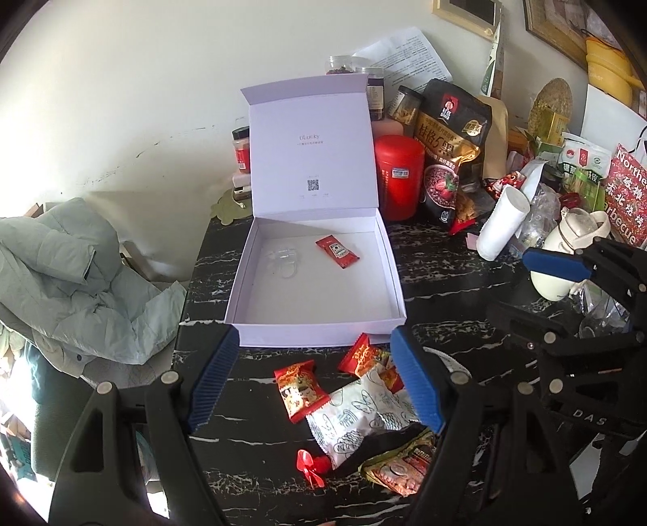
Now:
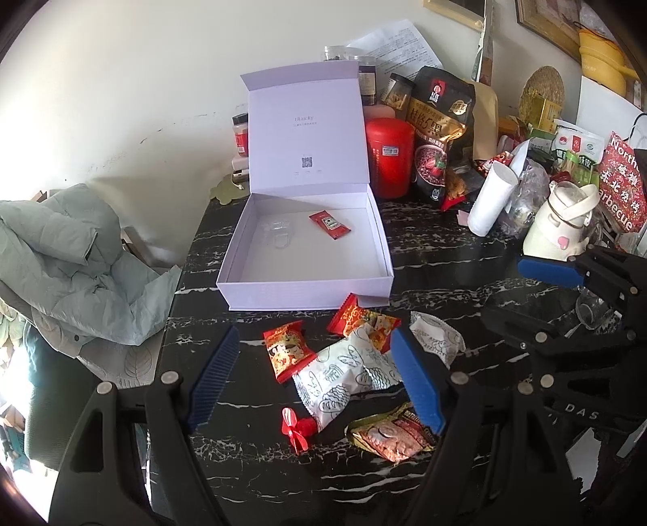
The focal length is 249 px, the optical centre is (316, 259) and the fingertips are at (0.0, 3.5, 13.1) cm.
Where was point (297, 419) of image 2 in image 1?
[313, 459]
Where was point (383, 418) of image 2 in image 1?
[394, 456]
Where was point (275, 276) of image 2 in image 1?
[284, 314]
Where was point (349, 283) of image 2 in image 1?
[361, 325]
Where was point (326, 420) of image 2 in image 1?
[340, 460]
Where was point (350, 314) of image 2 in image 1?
[362, 355]
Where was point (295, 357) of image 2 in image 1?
[308, 399]
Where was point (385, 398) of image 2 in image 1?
[395, 434]
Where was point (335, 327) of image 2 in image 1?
[347, 366]
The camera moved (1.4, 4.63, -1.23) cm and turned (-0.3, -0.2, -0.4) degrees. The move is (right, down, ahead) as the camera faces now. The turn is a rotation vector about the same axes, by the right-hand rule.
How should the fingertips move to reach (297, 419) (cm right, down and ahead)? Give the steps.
In image 1: (313, 459)
Lens distortion: too large to triangulate
Depth ~ 22.8 cm
Right of the camera ~ -2.0 cm
Down from the camera ~ 17.3 cm
Offset = (right, down, depth) - fingertips = (-2.0, 17.3, 22.8) - (0.0, 3.5, 13.1) = (-2.0, 13.8, 9.7) cm
Between the fingers? no
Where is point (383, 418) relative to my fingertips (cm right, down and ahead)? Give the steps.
In image 1: (394, 456)
Lens distortion: too large to triangulate
Depth ~ 19.6 cm
Right of the camera ~ 6.4 cm
Down from the camera ~ 15.3 cm
Offset = (right, down, depth) - fingertips = (6.4, 15.3, 19.6) - (0.0, 3.5, 13.1) = (6.4, 11.8, 6.5) cm
Between the fingers? no
